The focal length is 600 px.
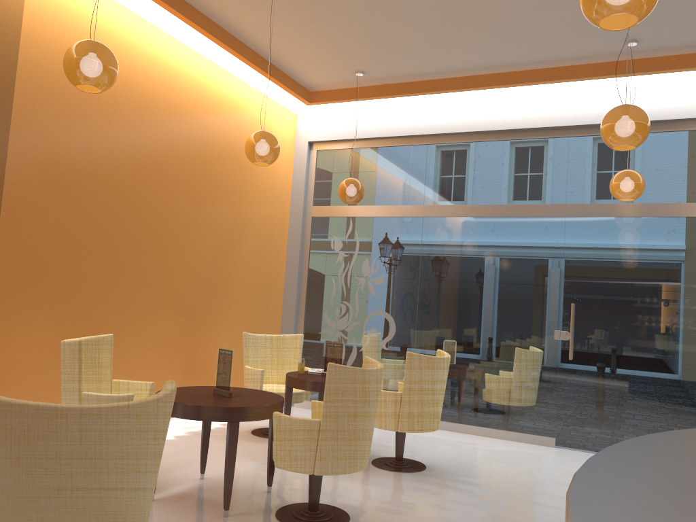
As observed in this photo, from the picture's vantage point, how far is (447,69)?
6.59 meters

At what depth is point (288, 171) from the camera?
26.2 feet

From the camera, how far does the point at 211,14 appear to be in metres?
5.69

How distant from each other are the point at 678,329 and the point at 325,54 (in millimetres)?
4603

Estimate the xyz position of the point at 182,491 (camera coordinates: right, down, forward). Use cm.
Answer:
(-115, 159, 418)

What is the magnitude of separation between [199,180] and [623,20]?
4.79m

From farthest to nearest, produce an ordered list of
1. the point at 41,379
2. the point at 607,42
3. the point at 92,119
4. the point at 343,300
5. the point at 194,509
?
the point at 343,300 → the point at 607,42 → the point at 92,119 → the point at 41,379 → the point at 194,509

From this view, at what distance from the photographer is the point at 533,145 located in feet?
22.5

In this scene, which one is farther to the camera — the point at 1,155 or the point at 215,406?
the point at 1,155

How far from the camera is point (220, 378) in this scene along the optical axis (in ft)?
13.8

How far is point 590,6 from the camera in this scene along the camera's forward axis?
2271 mm

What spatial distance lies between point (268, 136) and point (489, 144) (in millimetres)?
3129

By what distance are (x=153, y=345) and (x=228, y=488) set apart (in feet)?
8.07

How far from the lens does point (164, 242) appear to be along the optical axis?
593 centimetres

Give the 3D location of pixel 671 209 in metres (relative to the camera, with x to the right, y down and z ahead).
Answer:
(3.32, -0.53, 6.20)

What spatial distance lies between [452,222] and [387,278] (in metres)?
1.05

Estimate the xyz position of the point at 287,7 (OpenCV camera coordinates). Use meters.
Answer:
(-0.54, -2.29, 5.45)

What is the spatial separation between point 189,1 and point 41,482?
4737 millimetres

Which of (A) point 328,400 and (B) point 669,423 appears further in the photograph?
(B) point 669,423

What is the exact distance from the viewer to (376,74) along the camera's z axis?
6.86 m

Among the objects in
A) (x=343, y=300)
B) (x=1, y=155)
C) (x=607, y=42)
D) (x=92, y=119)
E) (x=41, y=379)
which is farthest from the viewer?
(x=343, y=300)

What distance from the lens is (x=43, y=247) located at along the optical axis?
4.72 metres

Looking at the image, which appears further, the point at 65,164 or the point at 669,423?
the point at 669,423
